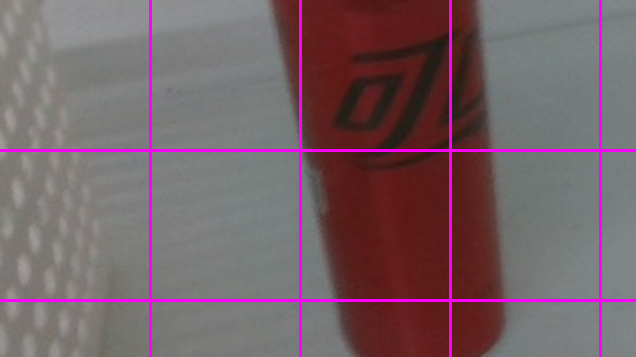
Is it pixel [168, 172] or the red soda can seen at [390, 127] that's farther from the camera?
pixel [168, 172]
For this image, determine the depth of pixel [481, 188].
29.9 cm
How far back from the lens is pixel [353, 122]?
27.6 cm
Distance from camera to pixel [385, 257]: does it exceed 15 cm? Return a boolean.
true
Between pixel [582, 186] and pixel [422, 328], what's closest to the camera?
pixel [422, 328]
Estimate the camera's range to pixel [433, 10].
26.2 cm
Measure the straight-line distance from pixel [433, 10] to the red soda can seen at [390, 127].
3.3 cm
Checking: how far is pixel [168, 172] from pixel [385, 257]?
20.2 cm
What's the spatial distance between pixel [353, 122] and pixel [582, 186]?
16.7 cm
